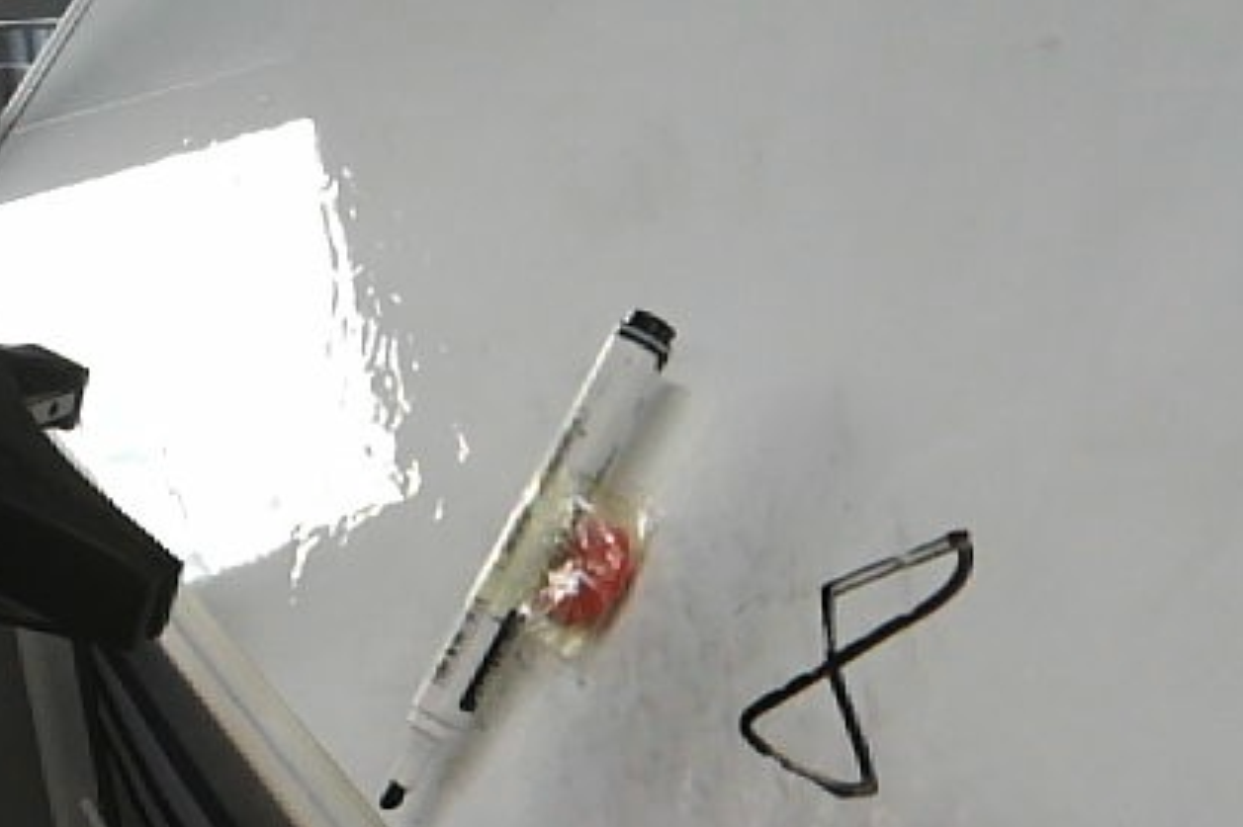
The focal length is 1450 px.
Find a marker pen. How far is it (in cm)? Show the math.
Location: (597, 431)
Edges: (390, 807), (658, 319)
Apparent size = √((658 − 390)² + (807 − 319)²) = 557 px
Real size ≈ 13.7 cm
Depth = focal length × real size ÷ apparent size = 1450 × 13.7 ÷ 557 = 35.7 cm
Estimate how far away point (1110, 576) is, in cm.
27.3
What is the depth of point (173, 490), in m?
0.55
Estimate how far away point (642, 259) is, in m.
0.41
